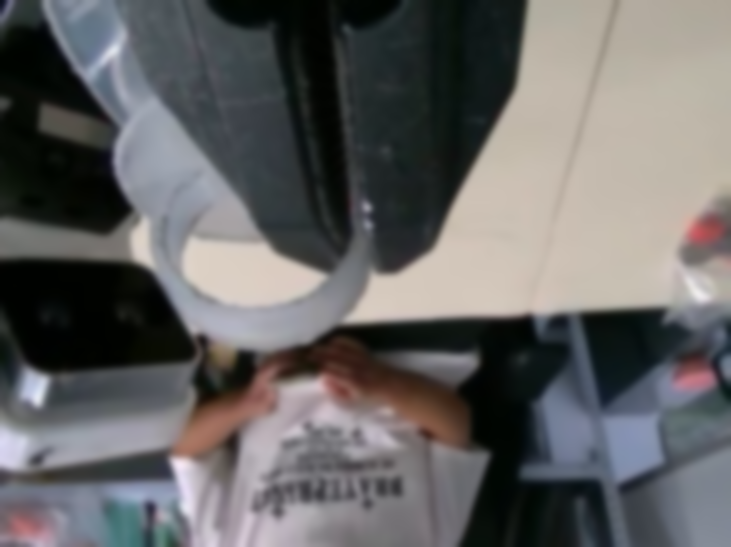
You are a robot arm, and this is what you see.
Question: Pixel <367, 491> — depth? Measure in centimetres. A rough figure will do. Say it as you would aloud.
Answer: One hundred twenty-two centimetres.

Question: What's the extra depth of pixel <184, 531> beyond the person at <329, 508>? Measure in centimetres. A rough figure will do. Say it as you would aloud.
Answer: Thirty-four centimetres.

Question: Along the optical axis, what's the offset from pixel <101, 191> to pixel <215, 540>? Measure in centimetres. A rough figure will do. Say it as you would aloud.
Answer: One hundred four centimetres.

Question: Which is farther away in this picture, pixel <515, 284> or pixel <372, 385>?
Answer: Pixel <372, 385>.

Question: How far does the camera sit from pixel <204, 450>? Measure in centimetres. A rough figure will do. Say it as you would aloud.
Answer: One hundred twenty-six centimetres.

